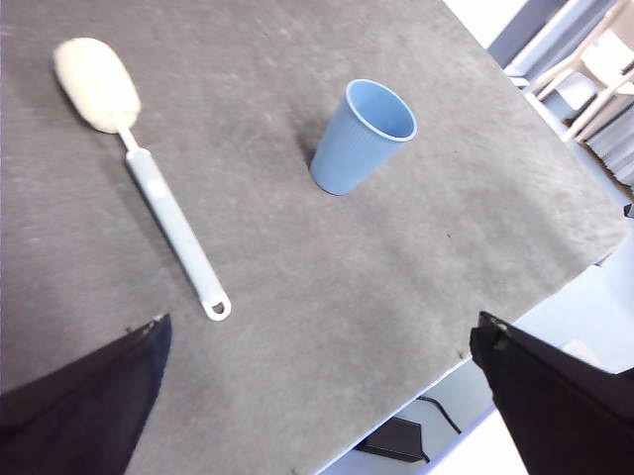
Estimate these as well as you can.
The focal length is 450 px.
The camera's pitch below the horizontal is 46°.
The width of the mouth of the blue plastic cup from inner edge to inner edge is 80 mm.
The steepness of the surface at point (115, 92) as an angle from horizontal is 33°.
